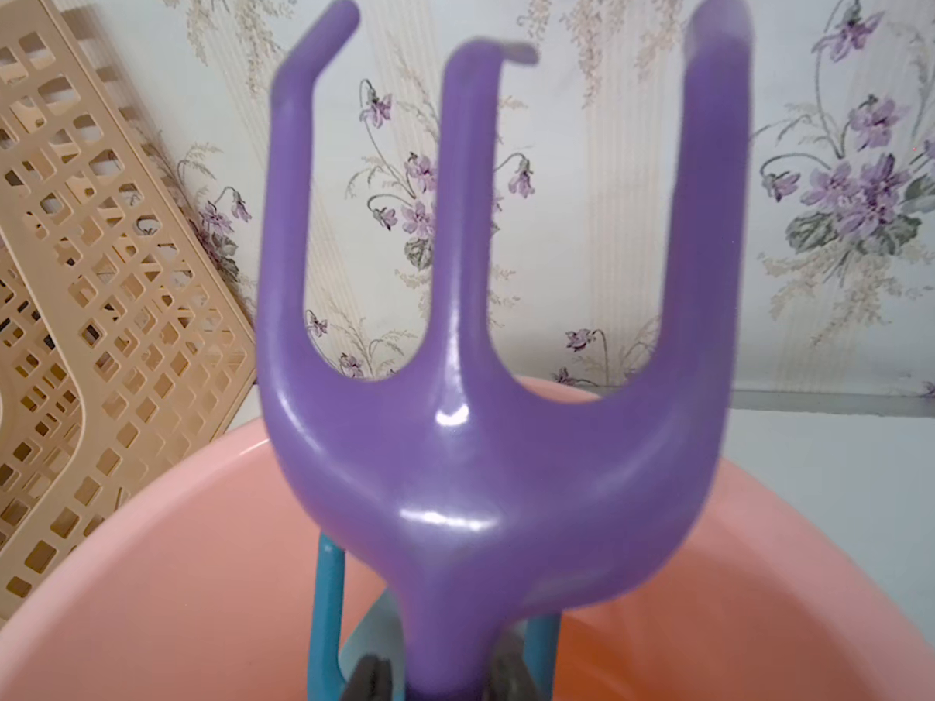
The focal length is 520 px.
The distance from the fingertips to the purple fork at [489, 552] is 3.3 centimeters.
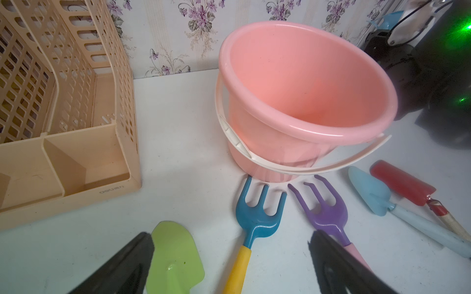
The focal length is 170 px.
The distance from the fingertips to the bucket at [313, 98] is 29.3 centimeters.
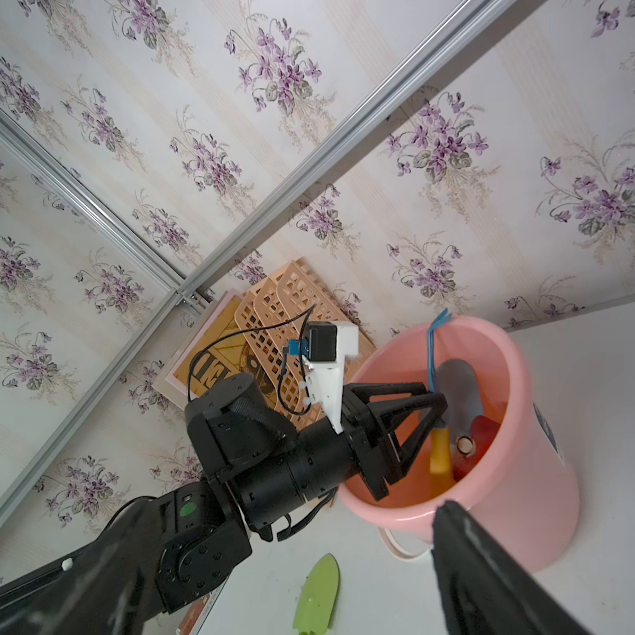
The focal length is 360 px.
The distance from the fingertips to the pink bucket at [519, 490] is 28.2 centimeters.
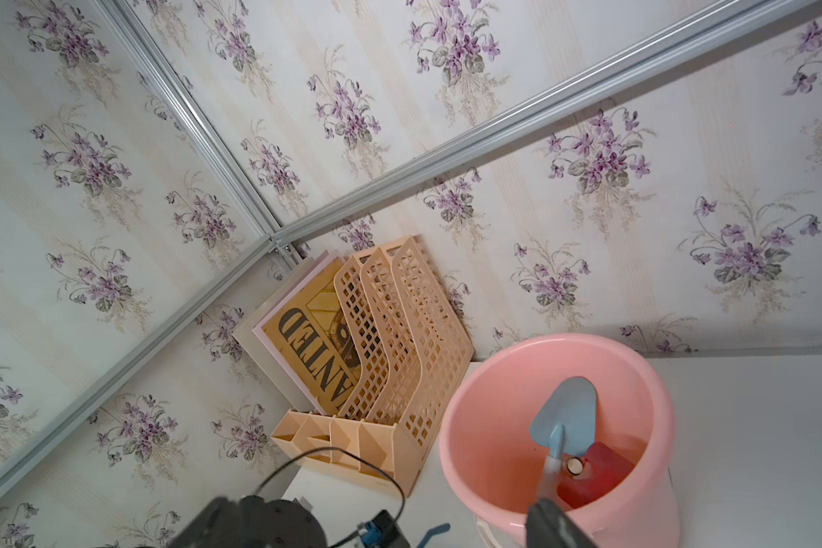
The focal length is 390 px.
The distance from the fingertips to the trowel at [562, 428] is 41.9 centimeters.
